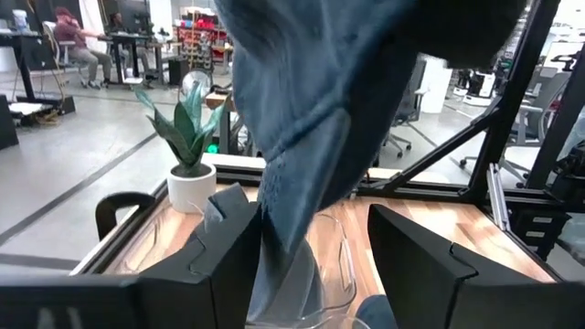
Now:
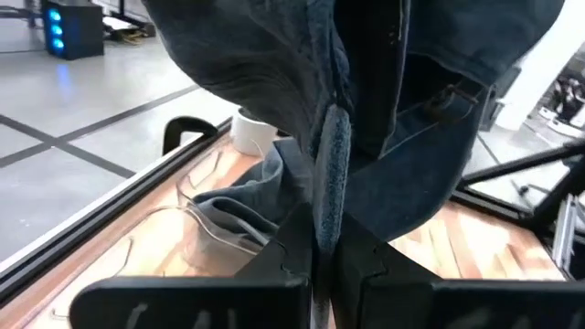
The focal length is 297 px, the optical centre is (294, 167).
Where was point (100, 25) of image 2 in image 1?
[8, 114]
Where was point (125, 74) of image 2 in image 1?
[49, 158]
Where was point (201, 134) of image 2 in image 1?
[137, 207]
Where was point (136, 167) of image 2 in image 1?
[81, 256]
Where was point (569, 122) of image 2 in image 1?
[479, 95]
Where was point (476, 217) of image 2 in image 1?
[423, 206]
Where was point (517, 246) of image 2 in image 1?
[465, 222]
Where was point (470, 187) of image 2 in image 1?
[411, 180]
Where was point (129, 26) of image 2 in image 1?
[41, 107]
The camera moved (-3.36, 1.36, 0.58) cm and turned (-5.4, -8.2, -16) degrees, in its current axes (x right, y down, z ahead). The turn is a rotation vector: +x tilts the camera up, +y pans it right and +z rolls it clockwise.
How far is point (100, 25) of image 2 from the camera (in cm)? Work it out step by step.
Same point in image 1: (8, 114)
Lens distortion: small
Corrected for the turn = (8, 114) rotated by (5.4, 8.2, 16) degrees = (99, 27)
Shift in y = 27 - 25 = 2 px, too small to triangulate
Estimated depth ≈ 323.6 cm
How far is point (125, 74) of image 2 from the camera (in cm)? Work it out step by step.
Same point in image 1: (49, 158)
Lens distortion: small
Corrected for the turn = (49, 158) rotated by (5.4, 8.2, 16) degrees = (124, 76)
Shift in y = 76 - 74 = 2 px, too small to triangulate
Estimated depth ≈ 320.0 cm
